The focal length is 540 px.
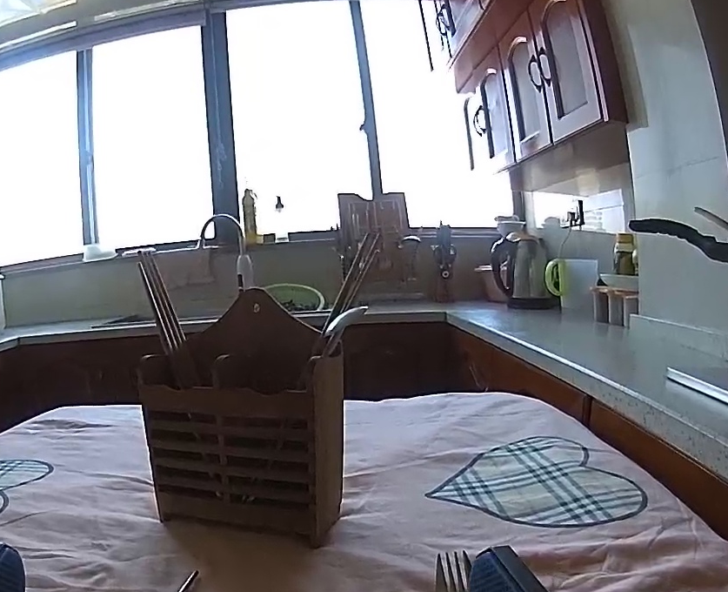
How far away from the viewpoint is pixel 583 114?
1172 millimetres

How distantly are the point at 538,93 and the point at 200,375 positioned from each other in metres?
1.340

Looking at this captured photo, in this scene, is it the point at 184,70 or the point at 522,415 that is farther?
the point at 184,70

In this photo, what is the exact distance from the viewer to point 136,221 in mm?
2320

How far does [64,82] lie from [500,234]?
2.192 meters

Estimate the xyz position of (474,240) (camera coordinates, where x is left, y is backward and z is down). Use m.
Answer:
(-0.448, -2.127, -0.228)

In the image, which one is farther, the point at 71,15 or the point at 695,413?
the point at 71,15

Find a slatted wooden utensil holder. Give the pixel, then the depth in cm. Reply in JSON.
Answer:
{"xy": [240, 439], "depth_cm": 37.3}

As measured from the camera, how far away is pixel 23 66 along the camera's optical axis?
2214 millimetres

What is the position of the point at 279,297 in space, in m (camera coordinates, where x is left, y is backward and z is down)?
(0.309, -1.964, 0.004)

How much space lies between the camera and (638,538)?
1.089ft

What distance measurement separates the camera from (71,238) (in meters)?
2.289

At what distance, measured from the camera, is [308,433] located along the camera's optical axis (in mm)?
360

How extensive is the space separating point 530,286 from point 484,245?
0.455 m

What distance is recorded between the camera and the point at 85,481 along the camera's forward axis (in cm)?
45.8

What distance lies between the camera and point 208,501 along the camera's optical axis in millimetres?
383

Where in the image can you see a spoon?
(343, 319)

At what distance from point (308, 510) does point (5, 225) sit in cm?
262.9

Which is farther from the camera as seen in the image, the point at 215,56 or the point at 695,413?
the point at 215,56
